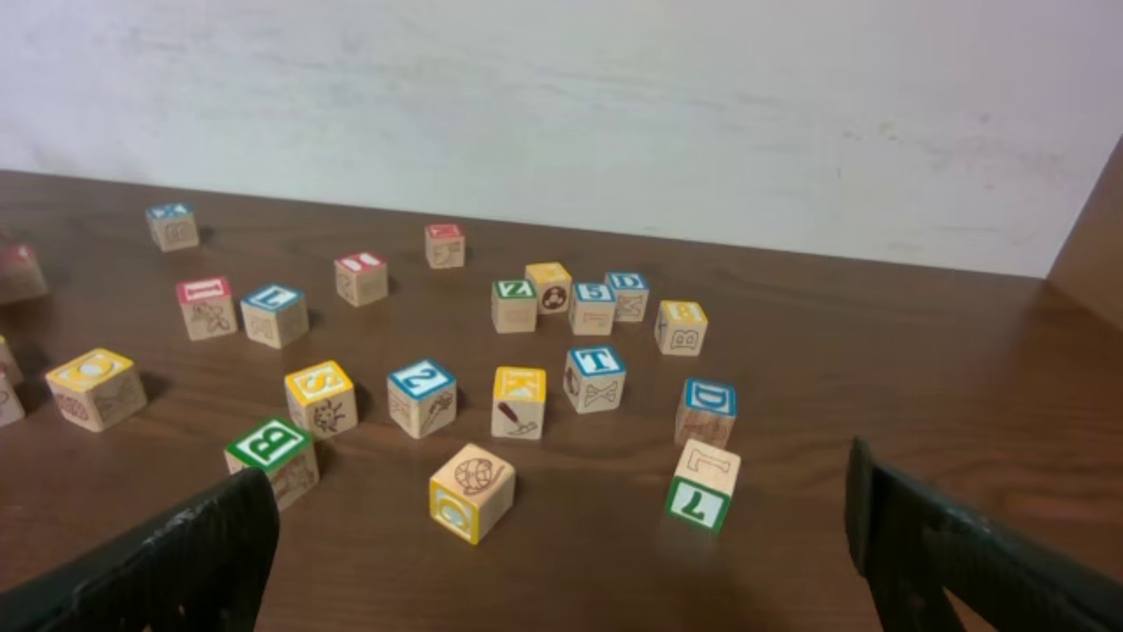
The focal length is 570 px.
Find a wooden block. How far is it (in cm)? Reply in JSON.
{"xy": [704, 481], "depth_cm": 28.7}
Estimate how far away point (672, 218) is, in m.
0.612
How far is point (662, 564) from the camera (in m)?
0.278
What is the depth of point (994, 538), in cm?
6.9
